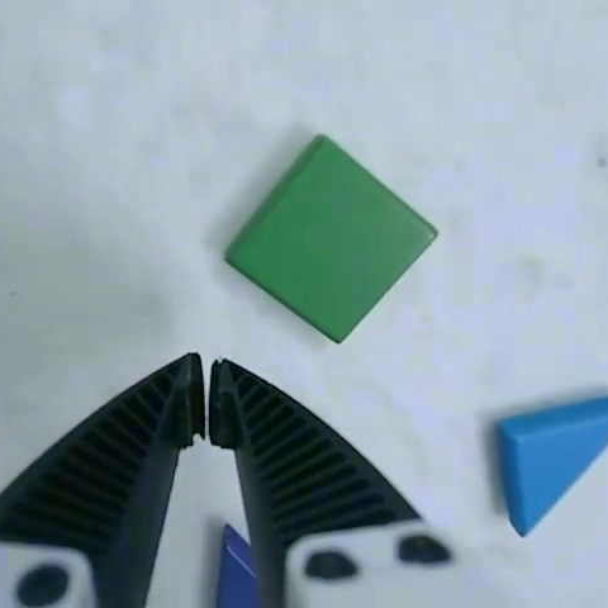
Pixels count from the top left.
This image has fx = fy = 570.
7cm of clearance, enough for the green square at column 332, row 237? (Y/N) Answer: Y
